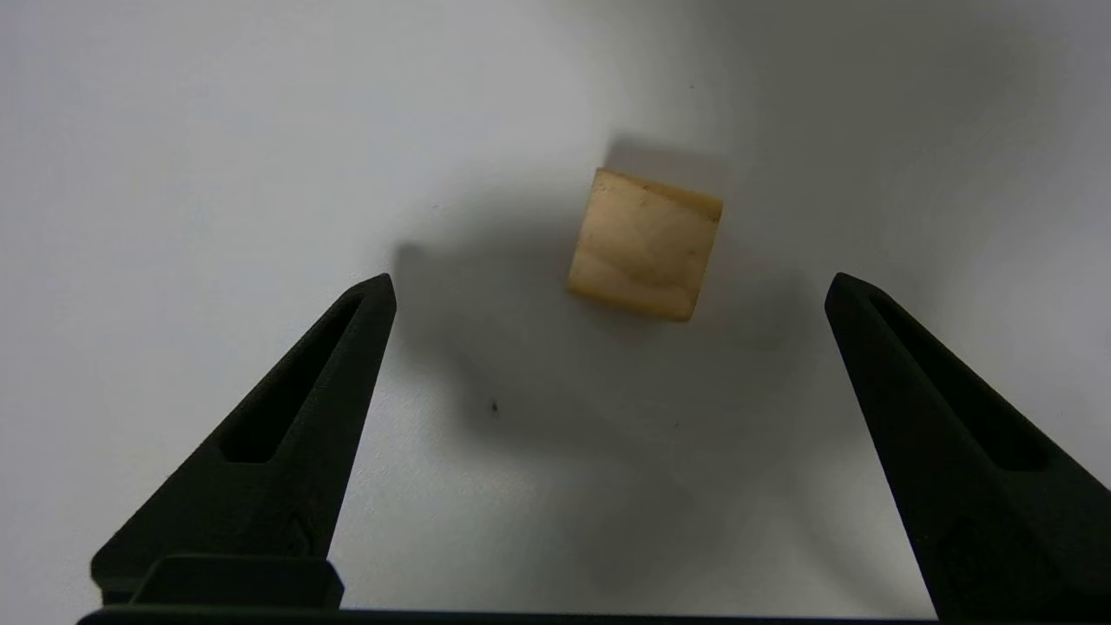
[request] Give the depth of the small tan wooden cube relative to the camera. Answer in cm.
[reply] Approximately 10.9 centimeters
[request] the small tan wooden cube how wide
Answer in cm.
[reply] Approximately 2.5 centimeters
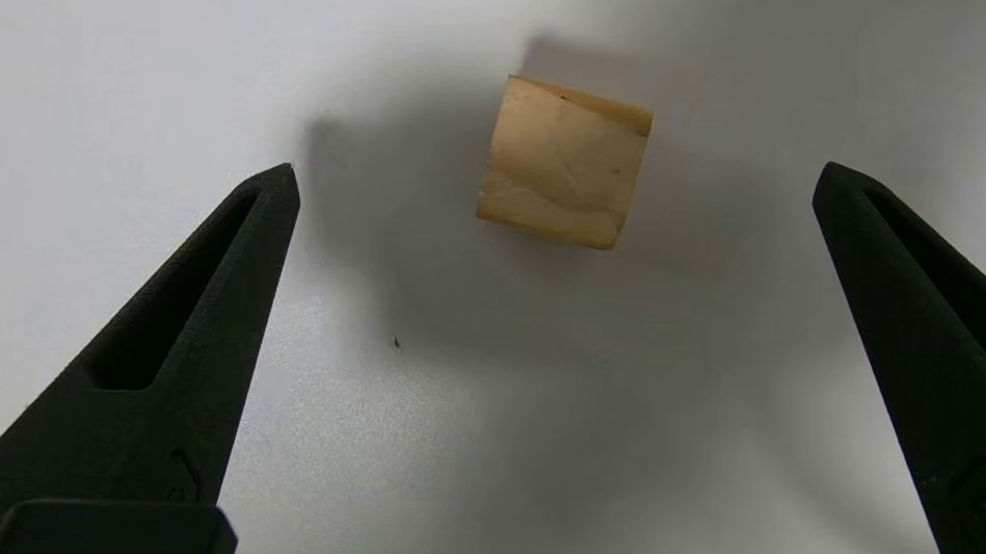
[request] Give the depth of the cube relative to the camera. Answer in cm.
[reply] Approximately 11.4 centimeters
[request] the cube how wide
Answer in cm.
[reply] Approximately 2.6 centimeters
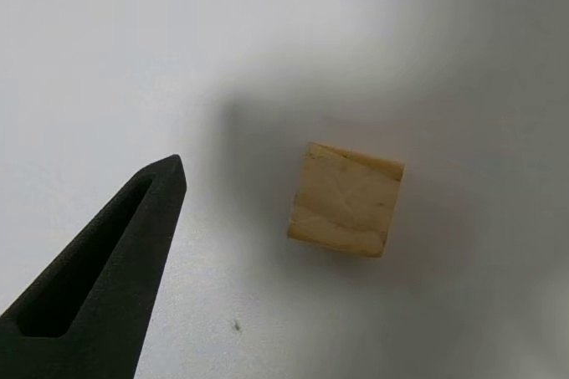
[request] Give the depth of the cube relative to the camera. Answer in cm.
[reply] Approximately 13.8 centimeters
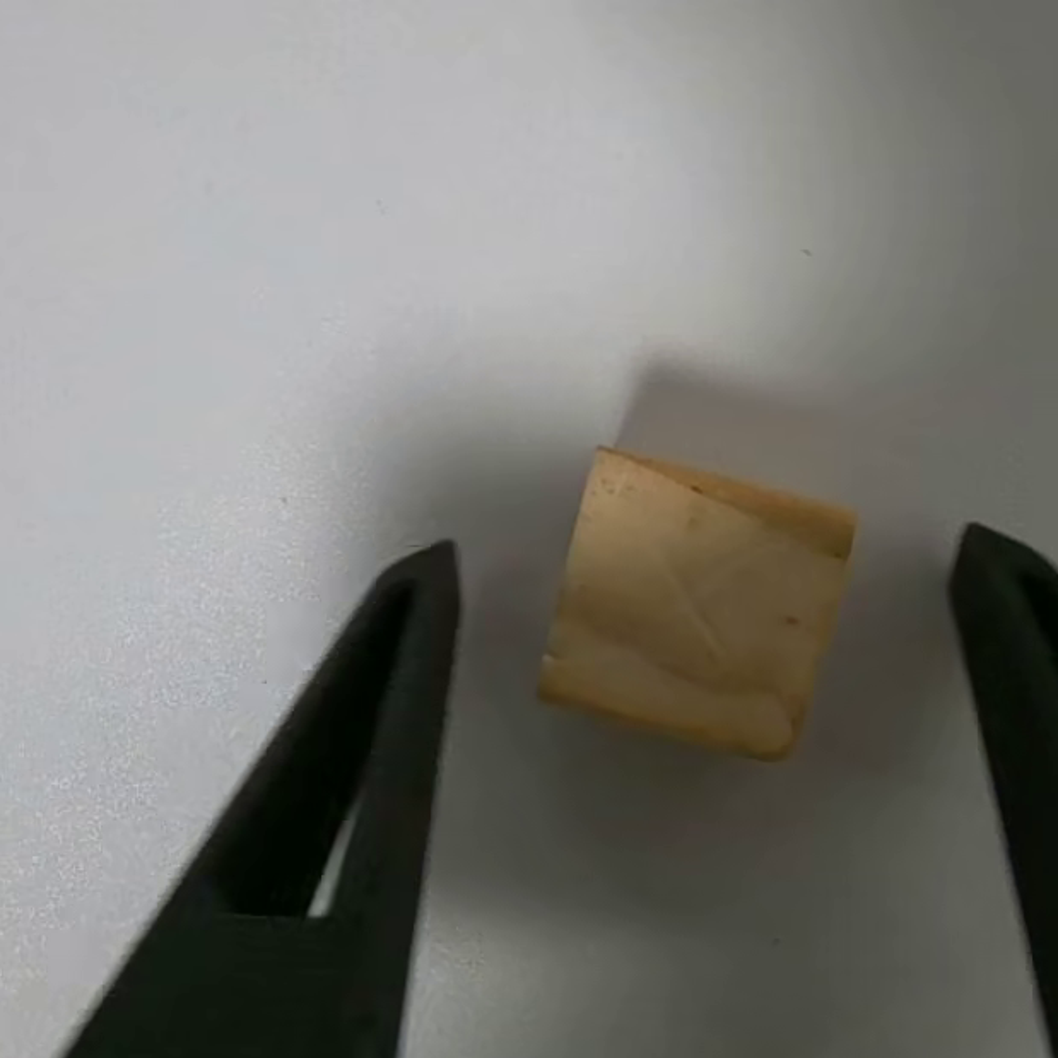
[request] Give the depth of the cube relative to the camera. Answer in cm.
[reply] Approximately 10.4 centimeters
